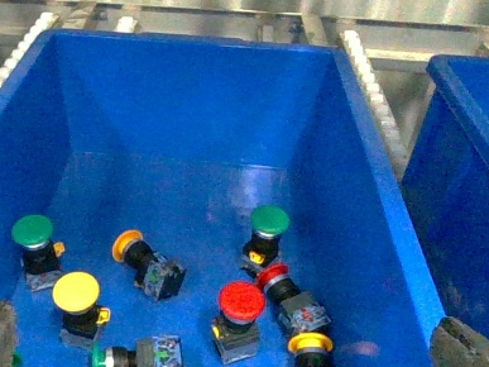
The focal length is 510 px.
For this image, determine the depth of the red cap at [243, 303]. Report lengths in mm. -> About 428 mm
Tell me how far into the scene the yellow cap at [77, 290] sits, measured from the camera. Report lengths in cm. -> About 43.4 cm
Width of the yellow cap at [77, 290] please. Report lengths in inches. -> About 1.6 in
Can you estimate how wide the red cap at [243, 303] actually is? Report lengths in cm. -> About 3.8 cm
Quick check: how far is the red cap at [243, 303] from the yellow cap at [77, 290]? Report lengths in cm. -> About 14.2 cm
